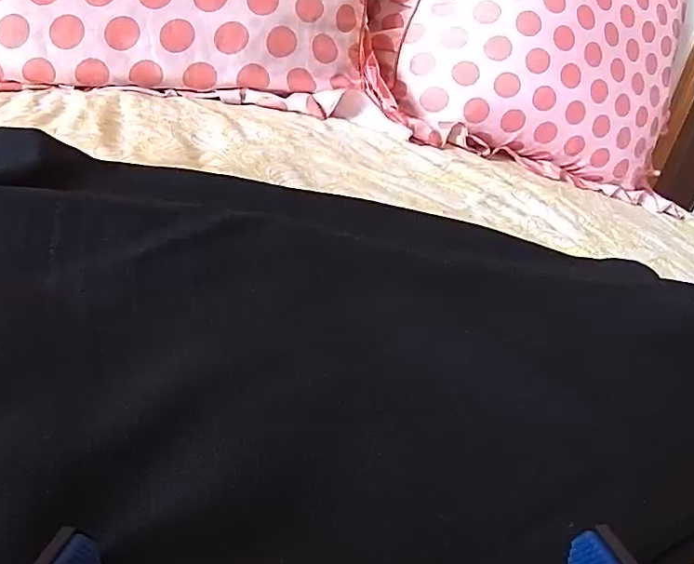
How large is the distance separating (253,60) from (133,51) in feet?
0.33

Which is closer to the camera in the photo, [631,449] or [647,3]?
[631,449]

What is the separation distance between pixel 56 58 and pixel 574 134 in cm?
52.4

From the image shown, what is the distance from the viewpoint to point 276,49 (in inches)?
18.31

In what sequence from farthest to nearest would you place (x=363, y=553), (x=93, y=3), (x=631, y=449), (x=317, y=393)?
(x=93, y=3), (x=631, y=449), (x=317, y=393), (x=363, y=553)

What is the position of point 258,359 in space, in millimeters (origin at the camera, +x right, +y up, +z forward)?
(-27, -23, 172)

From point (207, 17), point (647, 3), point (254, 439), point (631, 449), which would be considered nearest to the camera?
point (254, 439)

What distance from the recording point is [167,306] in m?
0.18

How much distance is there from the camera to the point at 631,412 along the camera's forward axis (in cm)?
20.5

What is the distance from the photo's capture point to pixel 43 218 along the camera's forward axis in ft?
0.62

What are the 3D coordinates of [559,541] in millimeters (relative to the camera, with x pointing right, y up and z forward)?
(61, -71, 142)

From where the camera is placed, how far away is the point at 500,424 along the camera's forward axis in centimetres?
17.8

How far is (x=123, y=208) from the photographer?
20.9cm

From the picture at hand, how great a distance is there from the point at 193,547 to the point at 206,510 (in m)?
0.01

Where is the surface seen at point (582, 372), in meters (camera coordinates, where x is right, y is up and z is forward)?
(0.097, -0.035, 0.219)

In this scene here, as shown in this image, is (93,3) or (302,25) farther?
(302,25)

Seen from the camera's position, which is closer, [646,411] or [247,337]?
[247,337]

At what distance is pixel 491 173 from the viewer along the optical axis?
50.6cm

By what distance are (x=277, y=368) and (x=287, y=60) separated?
0.38 m

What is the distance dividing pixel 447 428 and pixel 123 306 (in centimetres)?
10.9

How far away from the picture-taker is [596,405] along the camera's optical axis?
202mm

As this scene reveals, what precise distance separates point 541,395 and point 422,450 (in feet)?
0.21

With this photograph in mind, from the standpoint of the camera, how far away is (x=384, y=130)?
1.635 feet
